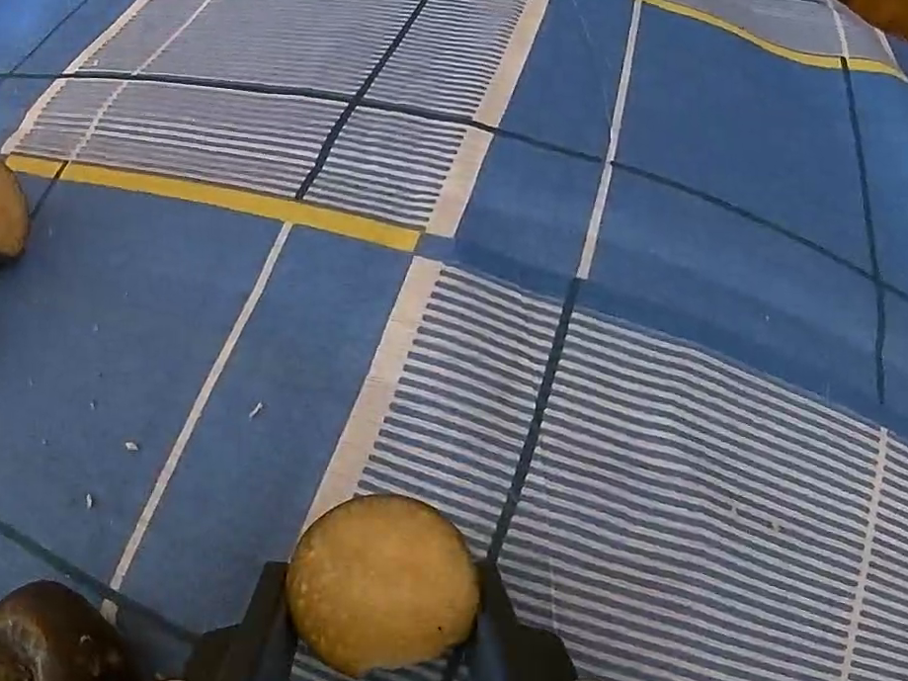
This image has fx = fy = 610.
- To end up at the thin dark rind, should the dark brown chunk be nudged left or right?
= right
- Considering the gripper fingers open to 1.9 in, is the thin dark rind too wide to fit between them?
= no
